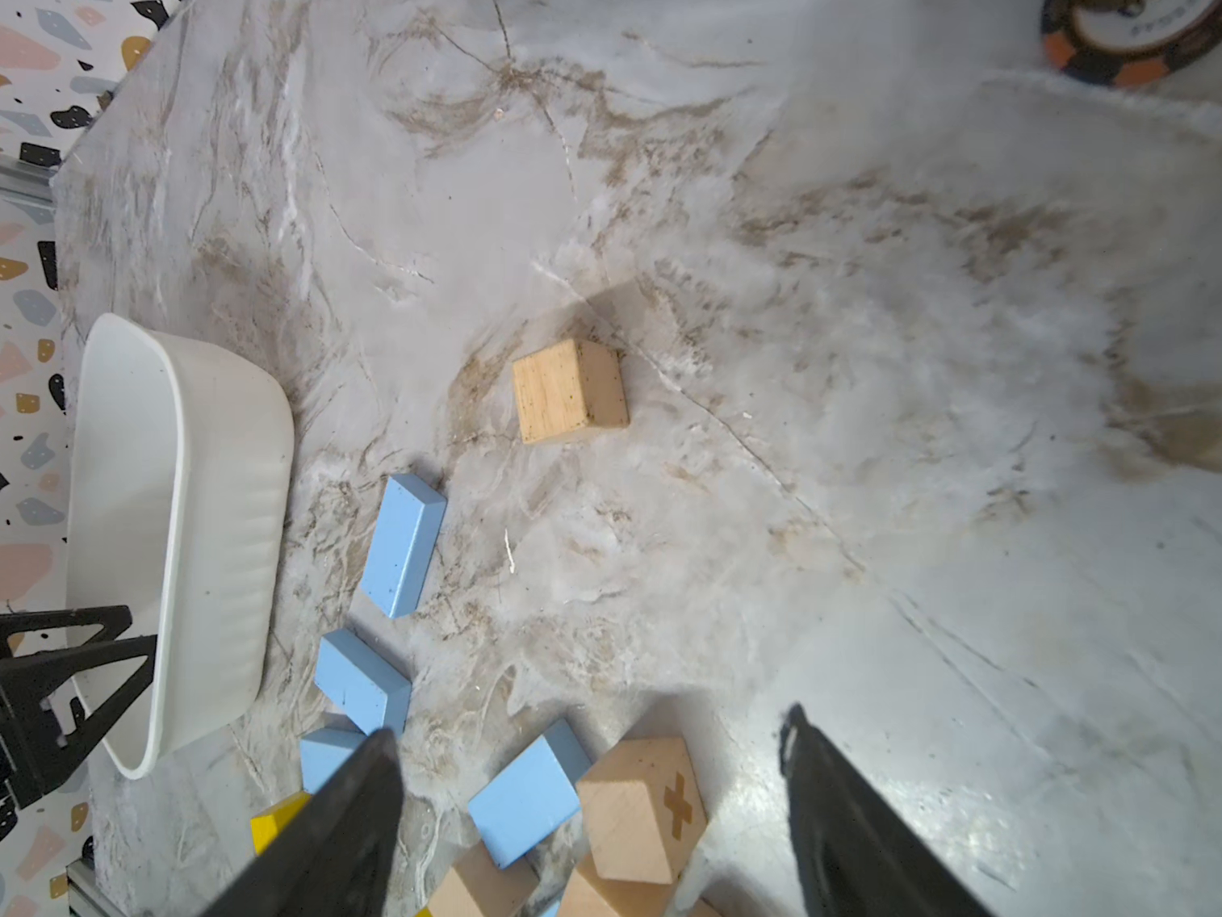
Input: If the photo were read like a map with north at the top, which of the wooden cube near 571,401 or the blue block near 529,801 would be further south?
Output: The blue block
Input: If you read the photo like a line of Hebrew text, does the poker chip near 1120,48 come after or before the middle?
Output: Before
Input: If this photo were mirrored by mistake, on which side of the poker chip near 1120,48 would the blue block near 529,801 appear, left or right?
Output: Right
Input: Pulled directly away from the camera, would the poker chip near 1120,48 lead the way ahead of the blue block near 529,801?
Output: No
